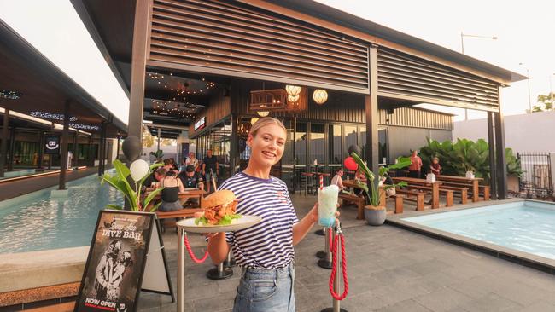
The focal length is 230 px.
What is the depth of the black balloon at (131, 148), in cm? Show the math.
Opposite edges: (131, 135), (131, 162)
Real size ≈ 33.7 cm
Apparent size = 162 - 135 = 27 px
Depth = focal length · real size / apparent size = 230 · 33.7 / 27 = 287.1 cm
